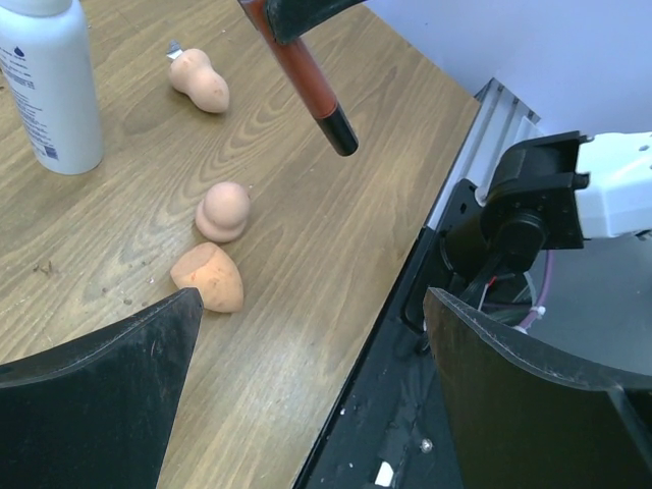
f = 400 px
**Question:** what is distance of pixel (325, 35) to the camera
[millimetres]
**Answer:** 463

**Question:** How far back from the lens is pixel (34, 450) in millimetres?
**Answer:** 67

**Question:** which is nearer, pixel (221, 184) or pixel (202, 178)
**Answer:** pixel (221, 184)

**Question:** How much farther from the viewer is pixel (409, 445) than pixel (63, 66) in millimetres?
**Answer:** 105

**Question:** In this picture, how far from the camera is pixel (387, 404) in millimetres?
**Answer:** 320

**Question:** Checking: how far is pixel (387, 404) from pixel (34, 450) in millimetres?
**Answer:** 286

